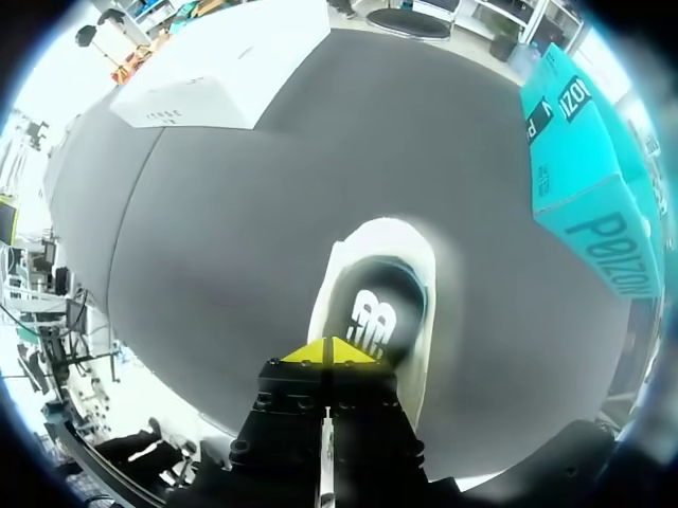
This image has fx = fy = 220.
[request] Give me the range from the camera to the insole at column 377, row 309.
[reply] 4.9 inches
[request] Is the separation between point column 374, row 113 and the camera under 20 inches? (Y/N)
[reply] Y
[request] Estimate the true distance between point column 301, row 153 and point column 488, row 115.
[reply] 11.0 inches
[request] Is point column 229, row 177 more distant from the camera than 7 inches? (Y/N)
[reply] Y
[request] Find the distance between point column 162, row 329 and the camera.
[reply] 9.3 inches
